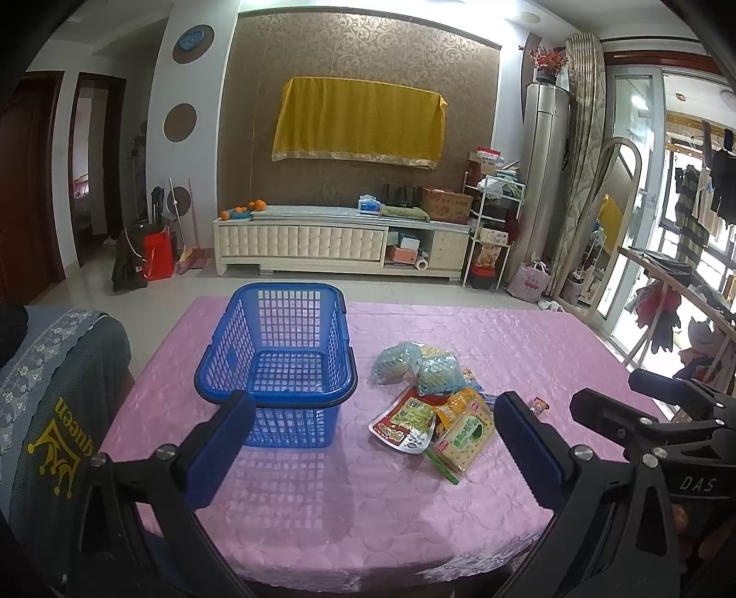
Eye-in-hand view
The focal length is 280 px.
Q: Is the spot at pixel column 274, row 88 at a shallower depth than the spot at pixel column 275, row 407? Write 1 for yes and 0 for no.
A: 0
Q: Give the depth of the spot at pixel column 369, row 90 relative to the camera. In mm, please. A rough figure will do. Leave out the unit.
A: 1425
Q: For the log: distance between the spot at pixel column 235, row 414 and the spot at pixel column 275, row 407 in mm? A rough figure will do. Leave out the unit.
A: 162
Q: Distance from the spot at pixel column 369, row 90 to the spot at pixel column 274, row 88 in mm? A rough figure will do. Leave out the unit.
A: 637
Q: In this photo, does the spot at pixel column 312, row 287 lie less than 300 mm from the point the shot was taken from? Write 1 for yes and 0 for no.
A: 0
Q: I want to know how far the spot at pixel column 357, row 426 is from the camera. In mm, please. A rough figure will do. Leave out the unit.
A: 363
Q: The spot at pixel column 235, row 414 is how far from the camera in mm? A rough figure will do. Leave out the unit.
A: 87
